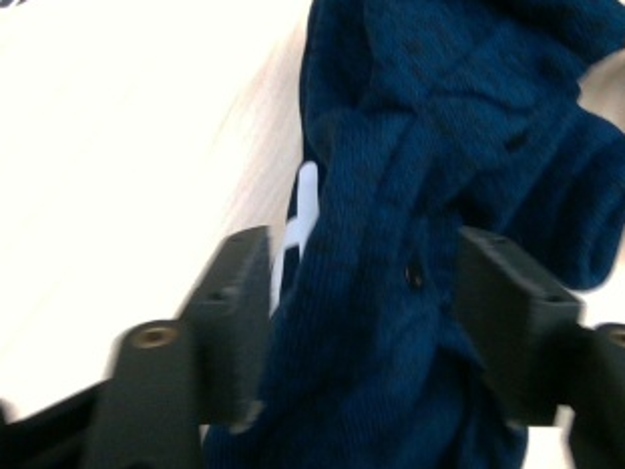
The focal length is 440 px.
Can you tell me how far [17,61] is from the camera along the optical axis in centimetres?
26.3

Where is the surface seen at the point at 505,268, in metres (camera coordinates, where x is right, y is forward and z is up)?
(0.037, 0.083, -0.007)

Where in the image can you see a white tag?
[302,206]

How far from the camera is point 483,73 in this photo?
0.172 metres

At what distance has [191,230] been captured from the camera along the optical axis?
0.780ft

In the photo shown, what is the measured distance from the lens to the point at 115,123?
0.253 metres

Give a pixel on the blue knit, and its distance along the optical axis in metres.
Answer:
[463, 113], 0.167 metres

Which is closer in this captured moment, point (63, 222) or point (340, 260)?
point (340, 260)

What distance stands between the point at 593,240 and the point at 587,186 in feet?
0.083

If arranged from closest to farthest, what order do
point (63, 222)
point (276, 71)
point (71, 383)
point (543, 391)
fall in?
point (543, 391) → point (71, 383) → point (63, 222) → point (276, 71)

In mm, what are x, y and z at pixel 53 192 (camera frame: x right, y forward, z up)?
(-142, 241, 23)

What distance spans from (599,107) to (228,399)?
29.7 cm

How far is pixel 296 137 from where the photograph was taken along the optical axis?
9.98 inches

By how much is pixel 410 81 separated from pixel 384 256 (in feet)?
0.224

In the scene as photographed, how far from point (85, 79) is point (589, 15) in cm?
26.2

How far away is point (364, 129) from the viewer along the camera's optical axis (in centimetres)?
16.6

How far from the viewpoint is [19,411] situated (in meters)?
0.212

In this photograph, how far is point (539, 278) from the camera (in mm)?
78

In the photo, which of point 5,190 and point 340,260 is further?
point 5,190
